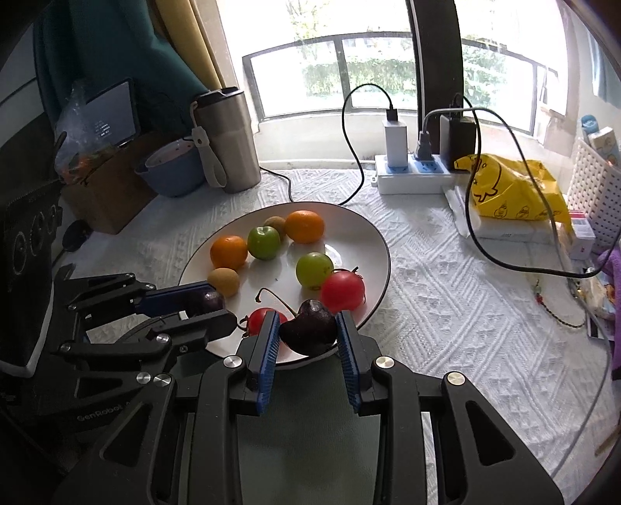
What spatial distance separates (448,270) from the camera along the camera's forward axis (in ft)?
0.60

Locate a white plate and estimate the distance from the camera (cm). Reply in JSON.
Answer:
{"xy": [373, 237], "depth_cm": 19.3}

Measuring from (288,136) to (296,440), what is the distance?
1905 mm

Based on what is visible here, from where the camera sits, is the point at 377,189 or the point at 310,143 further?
the point at 310,143

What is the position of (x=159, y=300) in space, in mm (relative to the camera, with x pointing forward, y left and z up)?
(137, 99, -31)

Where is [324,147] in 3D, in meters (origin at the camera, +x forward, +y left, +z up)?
(1.680, -0.132, 0.804)

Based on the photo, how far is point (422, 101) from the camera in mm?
297

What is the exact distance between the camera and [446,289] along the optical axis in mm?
170

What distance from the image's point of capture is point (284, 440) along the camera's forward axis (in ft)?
0.38

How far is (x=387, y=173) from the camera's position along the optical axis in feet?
0.89

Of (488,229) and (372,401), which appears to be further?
(488,229)

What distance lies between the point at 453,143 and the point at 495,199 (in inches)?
3.92

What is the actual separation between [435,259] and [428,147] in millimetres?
172

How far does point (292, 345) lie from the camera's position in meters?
0.11

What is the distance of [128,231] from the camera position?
351 mm

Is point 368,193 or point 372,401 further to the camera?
point 368,193

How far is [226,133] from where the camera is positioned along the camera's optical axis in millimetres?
291

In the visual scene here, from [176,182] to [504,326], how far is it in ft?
1.58
